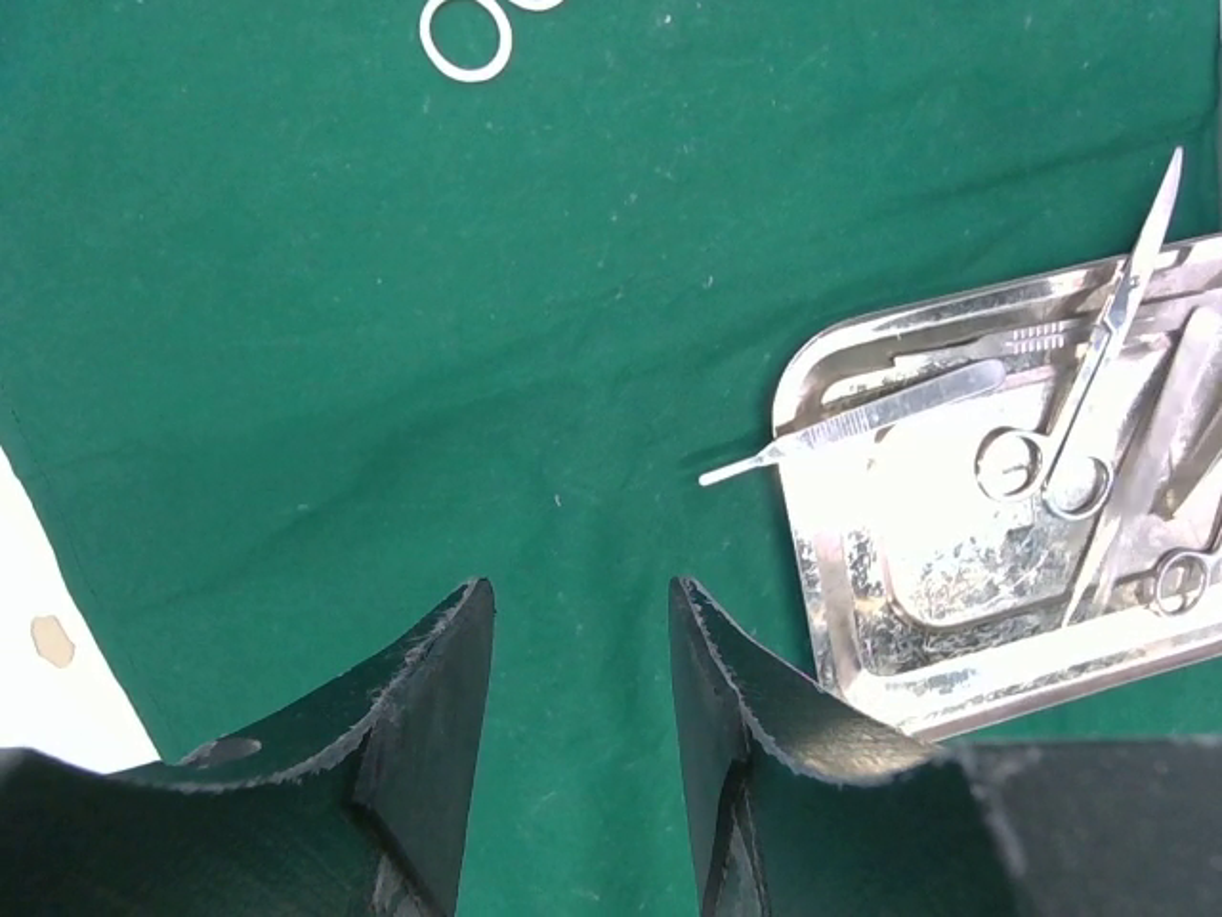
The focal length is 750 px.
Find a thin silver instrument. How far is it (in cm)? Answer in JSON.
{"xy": [974, 381], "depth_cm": 27.1}
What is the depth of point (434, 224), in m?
0.238
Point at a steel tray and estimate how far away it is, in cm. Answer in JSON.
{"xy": [936, 583], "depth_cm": 28.3}
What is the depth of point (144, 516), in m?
0.242
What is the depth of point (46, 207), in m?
0.223
